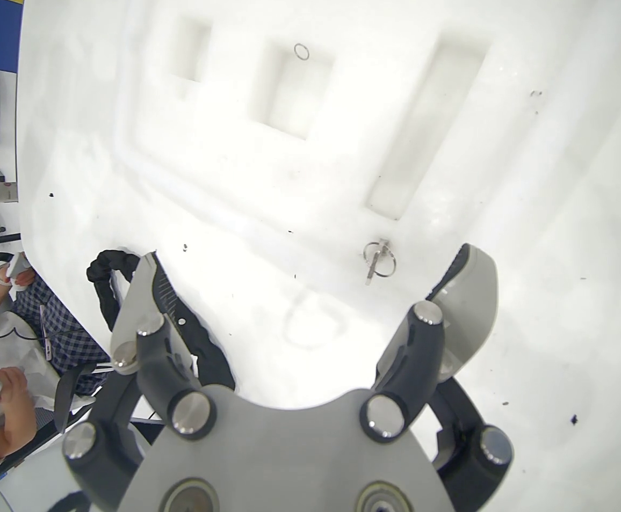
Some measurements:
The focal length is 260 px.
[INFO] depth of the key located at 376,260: 157 mm
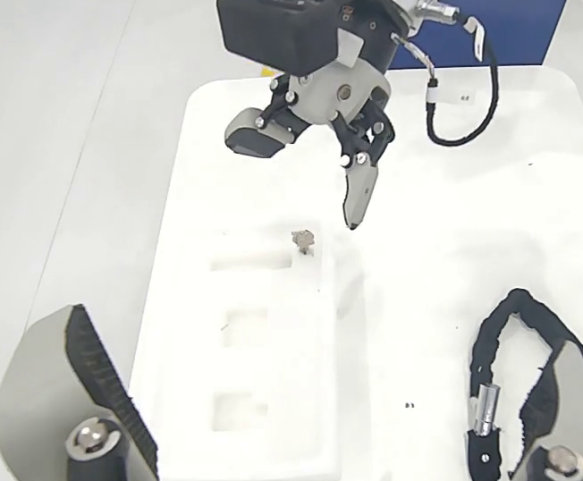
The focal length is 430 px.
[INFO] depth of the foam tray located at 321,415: 382 mm
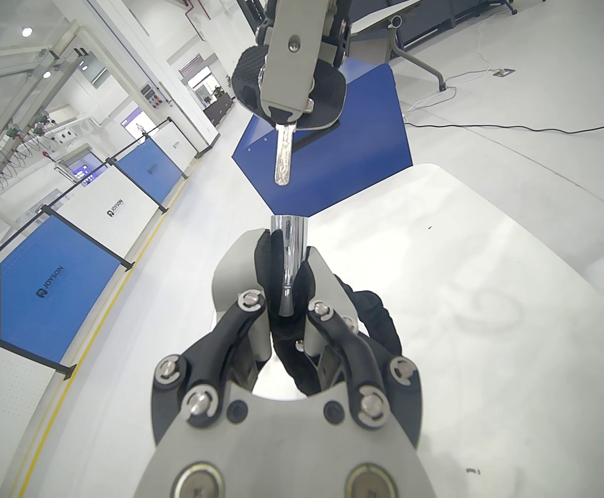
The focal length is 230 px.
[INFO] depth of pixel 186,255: 2404 mm
